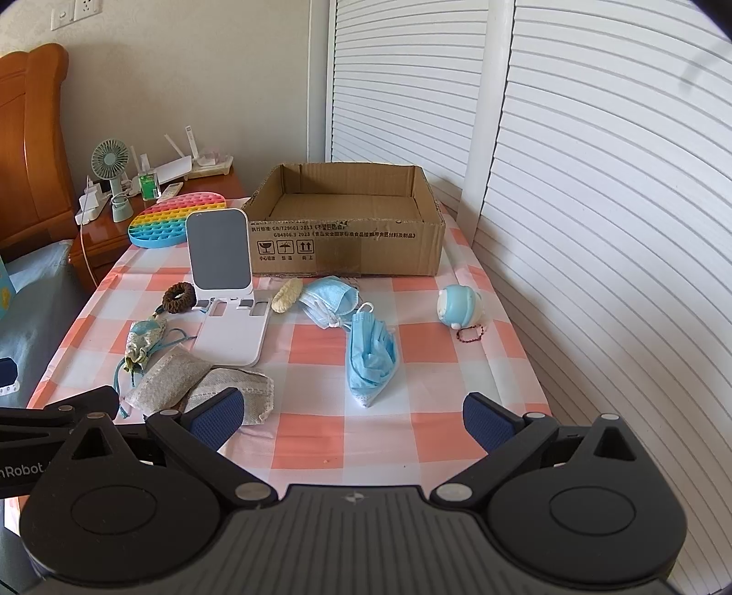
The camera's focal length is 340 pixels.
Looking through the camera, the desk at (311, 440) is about 26 cm away.
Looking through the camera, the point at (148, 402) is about 26 cm away.
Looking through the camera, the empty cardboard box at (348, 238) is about 39 cm away.
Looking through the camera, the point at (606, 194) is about 30 cm away.
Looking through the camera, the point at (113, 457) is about 5 cm away.
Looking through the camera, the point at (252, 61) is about 83 cm away.
